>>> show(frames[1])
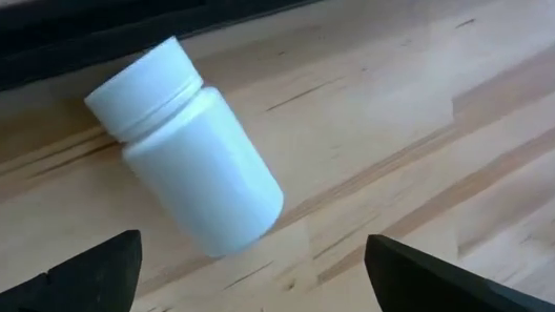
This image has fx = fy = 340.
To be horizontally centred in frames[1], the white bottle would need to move right.
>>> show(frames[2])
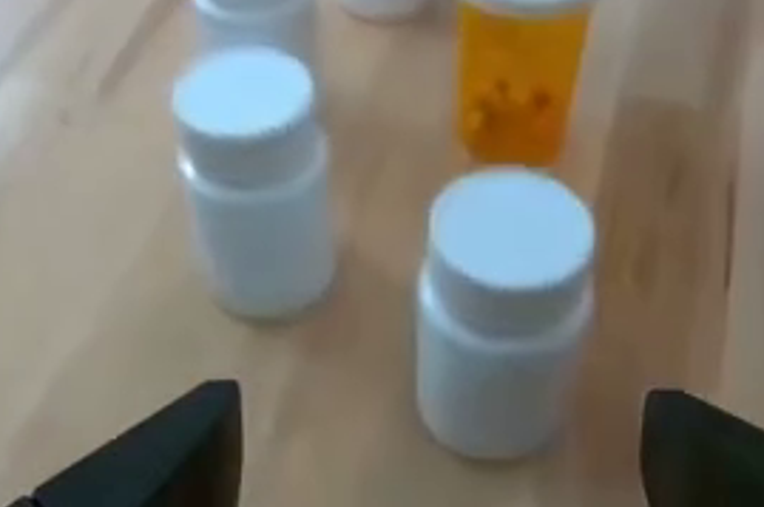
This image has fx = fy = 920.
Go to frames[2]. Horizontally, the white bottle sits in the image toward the right.
